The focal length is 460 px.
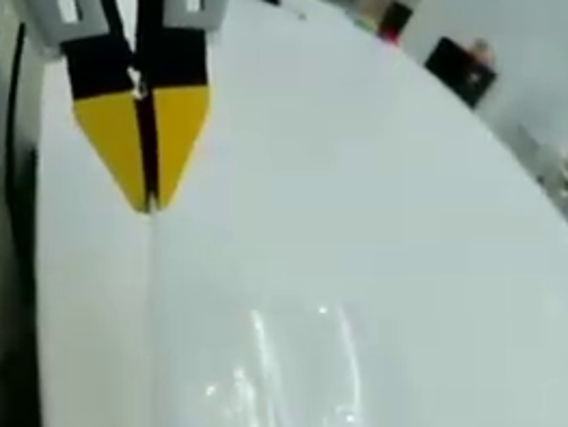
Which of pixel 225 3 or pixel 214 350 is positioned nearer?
pixel 225 3

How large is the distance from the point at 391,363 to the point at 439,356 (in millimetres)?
60

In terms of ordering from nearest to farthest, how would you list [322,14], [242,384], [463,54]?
[242,384]
[322,14]
[463,54]

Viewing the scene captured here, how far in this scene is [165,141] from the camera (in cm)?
16.1

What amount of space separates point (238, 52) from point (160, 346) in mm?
513

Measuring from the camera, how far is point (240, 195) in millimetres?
349

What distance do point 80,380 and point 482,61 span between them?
2.576m

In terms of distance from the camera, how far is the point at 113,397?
18.2 centimetres

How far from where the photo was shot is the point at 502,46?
2167 mm

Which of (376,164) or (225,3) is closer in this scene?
(225,3)

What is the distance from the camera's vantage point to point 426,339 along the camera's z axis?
1.099ft

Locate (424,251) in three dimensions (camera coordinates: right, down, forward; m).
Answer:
(0.139, 0.030, 0.438)

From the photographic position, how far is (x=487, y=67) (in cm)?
220.1

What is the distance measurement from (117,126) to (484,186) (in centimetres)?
73.0

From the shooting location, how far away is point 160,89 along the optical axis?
0.518 feet

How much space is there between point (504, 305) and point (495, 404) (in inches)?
6.30

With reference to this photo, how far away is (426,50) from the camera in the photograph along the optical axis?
2446mm

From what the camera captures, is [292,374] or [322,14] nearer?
[292,374]

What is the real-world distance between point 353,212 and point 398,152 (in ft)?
0.785

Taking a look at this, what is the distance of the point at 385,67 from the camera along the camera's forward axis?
1081 millimetres

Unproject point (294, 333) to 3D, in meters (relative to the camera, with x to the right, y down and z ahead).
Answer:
(0.007, 0.071, 0.269)

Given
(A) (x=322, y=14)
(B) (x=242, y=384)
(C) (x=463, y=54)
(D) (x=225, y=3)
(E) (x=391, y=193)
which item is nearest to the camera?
(D) (x=225, y=3)

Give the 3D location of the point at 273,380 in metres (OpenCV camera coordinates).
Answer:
(-0.004, 0.089, 0.235)
